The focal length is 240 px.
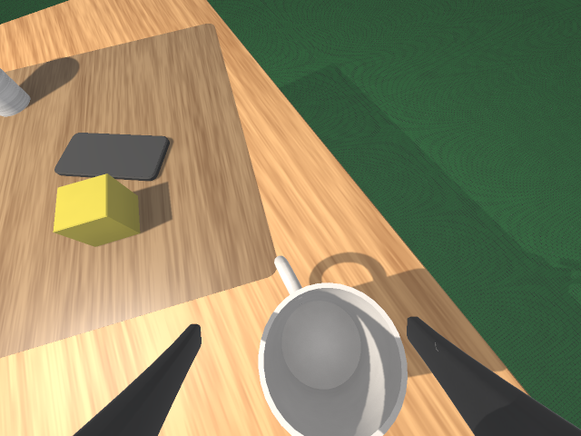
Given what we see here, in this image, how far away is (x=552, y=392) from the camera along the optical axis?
37.19 inches

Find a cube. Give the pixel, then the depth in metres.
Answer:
(96, 211), 0.244 metres

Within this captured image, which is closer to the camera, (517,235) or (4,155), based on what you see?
(4,155)

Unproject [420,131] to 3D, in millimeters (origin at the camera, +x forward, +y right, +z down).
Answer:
(1476, 797, -531)

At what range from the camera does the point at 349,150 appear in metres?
1.453

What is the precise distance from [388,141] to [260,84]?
4.210 feet

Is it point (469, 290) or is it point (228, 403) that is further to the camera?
point (469, 290)

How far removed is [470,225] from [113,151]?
57.85 inches

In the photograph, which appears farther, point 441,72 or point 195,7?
point 441,72

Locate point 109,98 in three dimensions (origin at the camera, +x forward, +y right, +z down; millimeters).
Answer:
(388, -291, -192)

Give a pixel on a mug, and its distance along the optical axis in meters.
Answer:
(331, 361), 0.224 meters

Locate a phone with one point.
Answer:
(113, 156)

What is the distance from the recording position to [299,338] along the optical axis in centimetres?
23.3

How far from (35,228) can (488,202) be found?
1674 millimetres

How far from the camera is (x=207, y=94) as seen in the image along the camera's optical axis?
37.8cm

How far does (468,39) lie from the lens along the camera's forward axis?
177.3 cm

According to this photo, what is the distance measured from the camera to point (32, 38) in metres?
0.469

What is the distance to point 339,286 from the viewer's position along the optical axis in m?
0.148

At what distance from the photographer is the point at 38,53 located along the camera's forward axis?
449 mm

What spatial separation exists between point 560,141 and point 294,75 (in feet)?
5.473
